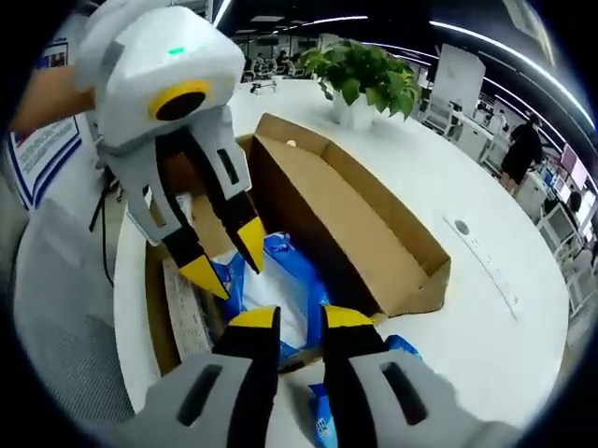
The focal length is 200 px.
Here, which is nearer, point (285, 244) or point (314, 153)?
point (285, 244)

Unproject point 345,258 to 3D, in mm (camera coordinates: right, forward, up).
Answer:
(35, 146, -29)

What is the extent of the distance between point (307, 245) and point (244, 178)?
0.092 metres

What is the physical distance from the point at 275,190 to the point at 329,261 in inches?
4.61

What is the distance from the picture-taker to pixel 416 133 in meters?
0.643

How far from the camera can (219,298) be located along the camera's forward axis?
7.02 inches

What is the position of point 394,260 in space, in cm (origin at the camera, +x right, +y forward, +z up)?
(10.2, 19.2, -4.3)

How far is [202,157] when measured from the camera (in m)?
0.115

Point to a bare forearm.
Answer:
(42, 93)

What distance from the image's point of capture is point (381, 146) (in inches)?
19.46

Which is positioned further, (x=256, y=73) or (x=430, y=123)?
(x=256, y=73)

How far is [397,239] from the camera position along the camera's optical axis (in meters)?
0.249

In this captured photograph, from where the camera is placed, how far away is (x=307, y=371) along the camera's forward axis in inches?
5.90

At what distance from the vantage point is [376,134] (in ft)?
1.807

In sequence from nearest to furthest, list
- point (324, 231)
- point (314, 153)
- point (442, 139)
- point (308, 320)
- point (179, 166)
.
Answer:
point (308, 320) → point (324, 231) → point (179, 166) → point (314, 153) → point (442, 139)

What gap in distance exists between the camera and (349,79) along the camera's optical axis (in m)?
0.396

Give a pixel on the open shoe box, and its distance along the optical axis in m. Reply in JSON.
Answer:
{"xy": [350, 219], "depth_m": 0.211}

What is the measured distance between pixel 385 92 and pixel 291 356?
58.9 centimetres

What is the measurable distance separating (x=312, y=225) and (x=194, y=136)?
4.83 inches
